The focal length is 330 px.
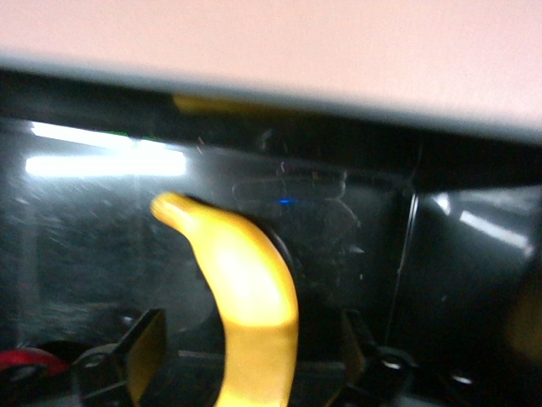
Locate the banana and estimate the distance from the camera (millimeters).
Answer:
(246, 297), 153 millimeters

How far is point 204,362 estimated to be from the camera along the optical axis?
191 mm

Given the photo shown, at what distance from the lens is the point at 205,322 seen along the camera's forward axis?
19.0 centimetres

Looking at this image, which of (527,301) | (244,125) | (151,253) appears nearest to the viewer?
(527,301)

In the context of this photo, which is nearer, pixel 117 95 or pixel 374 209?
pixel 117 95

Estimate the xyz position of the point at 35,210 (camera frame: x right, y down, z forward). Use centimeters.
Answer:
(-14.1, 0.2, 19.2)

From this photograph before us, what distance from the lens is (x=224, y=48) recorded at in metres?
0.16

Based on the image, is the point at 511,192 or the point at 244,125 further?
the point at 244,125

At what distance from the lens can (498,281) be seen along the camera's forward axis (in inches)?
4.95

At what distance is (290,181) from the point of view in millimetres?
180

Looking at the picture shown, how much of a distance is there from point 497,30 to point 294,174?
117 mm

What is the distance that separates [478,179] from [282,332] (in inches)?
4.46

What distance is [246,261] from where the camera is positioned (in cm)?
15.4

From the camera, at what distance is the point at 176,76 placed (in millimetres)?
156

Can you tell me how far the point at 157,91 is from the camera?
15.2 cm

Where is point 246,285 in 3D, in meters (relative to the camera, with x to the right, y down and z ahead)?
(-0.013, 0.036, 0.153)

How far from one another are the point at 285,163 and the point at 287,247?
46 mm

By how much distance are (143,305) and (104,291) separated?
0.03m
